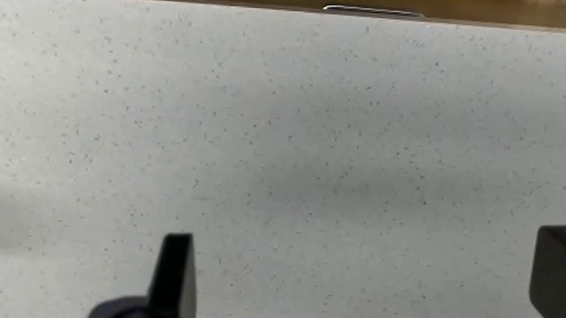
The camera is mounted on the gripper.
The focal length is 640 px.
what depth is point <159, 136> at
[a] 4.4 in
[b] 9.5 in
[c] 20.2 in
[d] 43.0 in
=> c
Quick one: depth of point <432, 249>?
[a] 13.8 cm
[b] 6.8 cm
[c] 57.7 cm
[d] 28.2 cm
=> c
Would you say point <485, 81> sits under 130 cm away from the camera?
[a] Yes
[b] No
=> a
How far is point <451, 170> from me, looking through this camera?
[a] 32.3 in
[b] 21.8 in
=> b
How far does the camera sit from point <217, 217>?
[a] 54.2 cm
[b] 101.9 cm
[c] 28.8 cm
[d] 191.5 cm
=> a
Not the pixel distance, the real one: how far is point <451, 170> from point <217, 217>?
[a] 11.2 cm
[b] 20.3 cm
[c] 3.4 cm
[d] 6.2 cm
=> b
